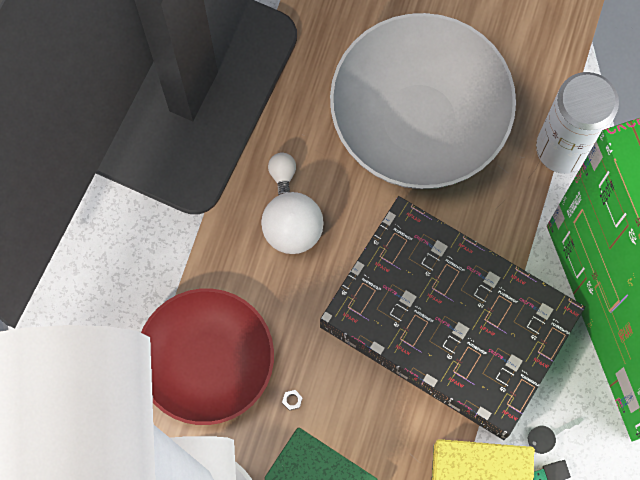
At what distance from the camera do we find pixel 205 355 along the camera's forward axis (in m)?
1.285

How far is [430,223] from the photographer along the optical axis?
4.182 ft

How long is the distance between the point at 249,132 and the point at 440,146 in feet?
0.595

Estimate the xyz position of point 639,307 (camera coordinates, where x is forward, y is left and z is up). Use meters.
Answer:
(1.108, -0.251, -0.053)

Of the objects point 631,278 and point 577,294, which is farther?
point 577,294

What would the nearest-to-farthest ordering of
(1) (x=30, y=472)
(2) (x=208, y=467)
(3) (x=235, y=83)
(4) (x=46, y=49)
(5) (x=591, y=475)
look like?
1. (1) (x=30, y=472)
2. (4) (x=46, y=49)
3. (2) (x=208, y=467)
4. (5) (x=591, y=475)
5. (3) (x=235, y=83)

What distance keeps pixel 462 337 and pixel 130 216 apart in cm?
33.2

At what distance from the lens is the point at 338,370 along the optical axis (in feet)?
4.217

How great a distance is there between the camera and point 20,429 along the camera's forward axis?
2.054ft

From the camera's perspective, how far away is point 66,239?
131.9cm

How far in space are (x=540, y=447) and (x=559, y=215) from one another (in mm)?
209

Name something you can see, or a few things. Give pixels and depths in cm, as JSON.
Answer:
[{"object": "can", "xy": [576, 121], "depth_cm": 120.4}, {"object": "key", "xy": [547, 436], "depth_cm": 126.8}]

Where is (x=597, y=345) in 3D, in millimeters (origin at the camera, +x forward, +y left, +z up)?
(1277, -251, -96)

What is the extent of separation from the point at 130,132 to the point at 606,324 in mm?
475

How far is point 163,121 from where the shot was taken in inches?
52.59

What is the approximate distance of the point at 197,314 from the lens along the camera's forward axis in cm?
129.1

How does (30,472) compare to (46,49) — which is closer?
(30,472)

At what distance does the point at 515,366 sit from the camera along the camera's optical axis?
124.2cm
